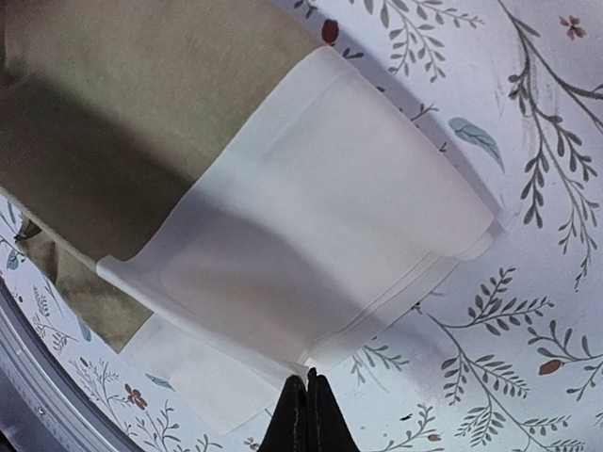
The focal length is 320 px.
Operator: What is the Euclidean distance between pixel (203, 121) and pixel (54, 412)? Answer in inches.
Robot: I get 12.9 inches.
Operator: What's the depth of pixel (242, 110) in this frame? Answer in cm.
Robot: Pixel (242, 110) sits about 10.3 centimeters away.
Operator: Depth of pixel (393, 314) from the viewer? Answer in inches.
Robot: Somewhere near 4.4 inches.
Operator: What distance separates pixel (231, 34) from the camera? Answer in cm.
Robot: The depth is 9.7 centimeters.
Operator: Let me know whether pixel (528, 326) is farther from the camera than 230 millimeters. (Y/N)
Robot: N
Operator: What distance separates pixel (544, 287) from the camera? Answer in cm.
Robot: 9.4 centimeters.
